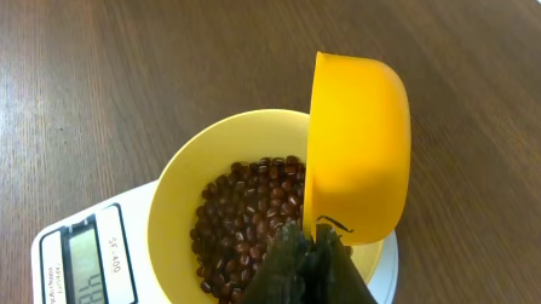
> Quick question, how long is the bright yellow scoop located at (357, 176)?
Roughly 6 centimeters
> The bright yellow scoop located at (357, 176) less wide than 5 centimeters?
Yes
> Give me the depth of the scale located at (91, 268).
Roughly 24 centimeters
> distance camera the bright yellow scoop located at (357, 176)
Roughly 11 centimeters
